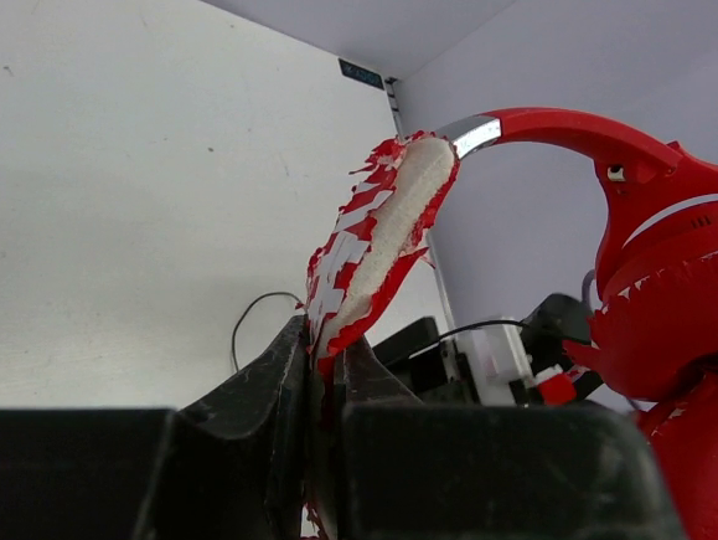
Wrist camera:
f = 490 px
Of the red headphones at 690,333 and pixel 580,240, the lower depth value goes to the red headphones at 690,333.
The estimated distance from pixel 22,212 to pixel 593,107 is 0.73 m.
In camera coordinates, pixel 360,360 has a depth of 0.10 m.
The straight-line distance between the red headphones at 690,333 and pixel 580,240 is 0.64 m.
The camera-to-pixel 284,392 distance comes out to 0.09 m.
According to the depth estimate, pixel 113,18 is 0.53 m from the camera.
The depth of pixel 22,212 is 0.41 m.
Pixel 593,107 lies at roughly 0.72 m from the camera.
